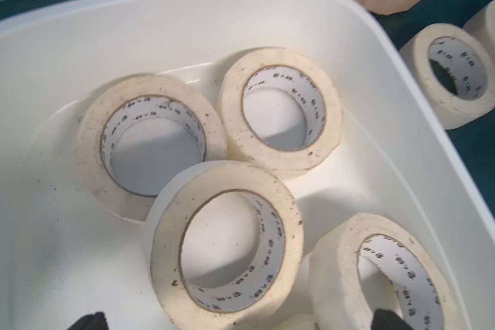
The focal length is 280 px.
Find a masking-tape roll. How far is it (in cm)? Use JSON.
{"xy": [369, 236], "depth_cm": 22.4}
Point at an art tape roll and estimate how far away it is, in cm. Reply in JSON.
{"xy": [442, 44], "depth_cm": 33.8}
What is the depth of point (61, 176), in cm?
22.6
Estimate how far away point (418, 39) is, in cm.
31.3
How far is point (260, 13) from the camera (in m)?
0.24
